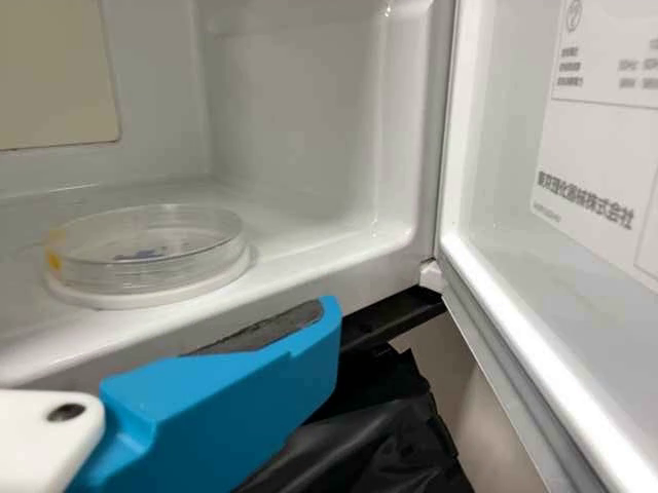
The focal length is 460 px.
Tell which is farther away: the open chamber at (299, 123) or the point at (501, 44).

The open chamber at (299, 123).

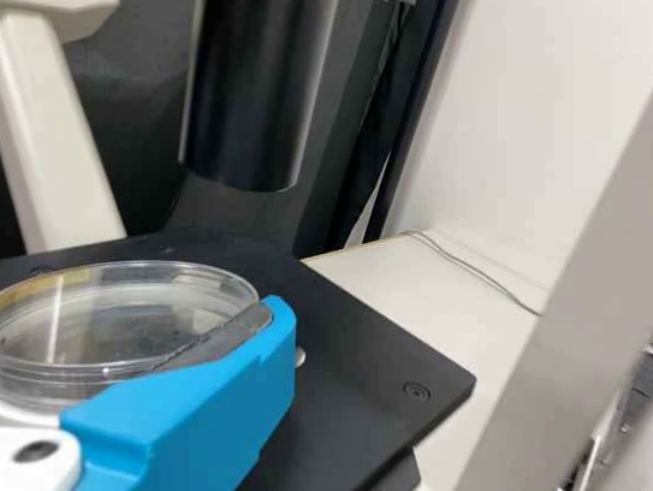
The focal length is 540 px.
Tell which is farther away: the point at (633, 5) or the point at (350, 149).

The point at (350, 149).

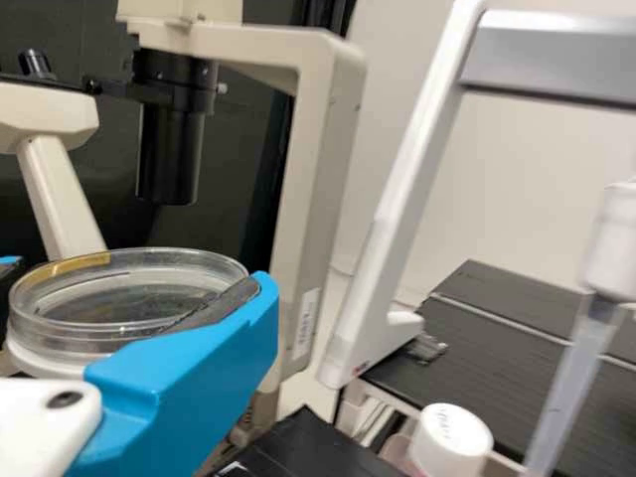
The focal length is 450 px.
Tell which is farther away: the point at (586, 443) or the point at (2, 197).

The point at (2, 197).

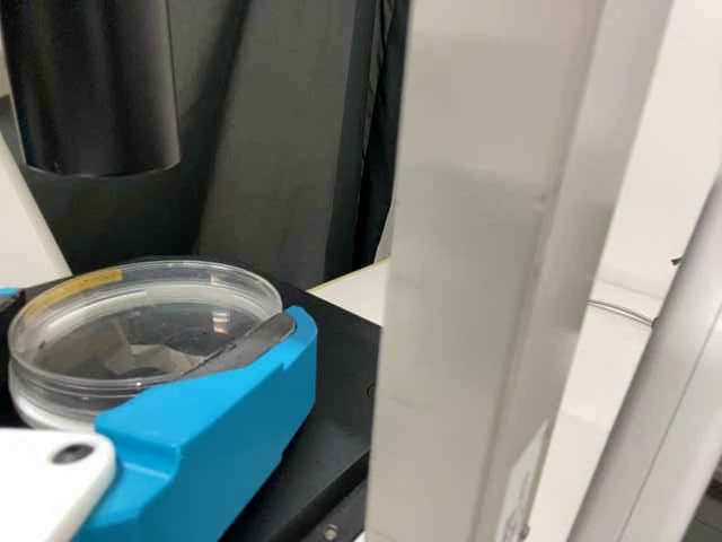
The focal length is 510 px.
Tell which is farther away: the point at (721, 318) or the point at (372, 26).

The point at (372, 26).

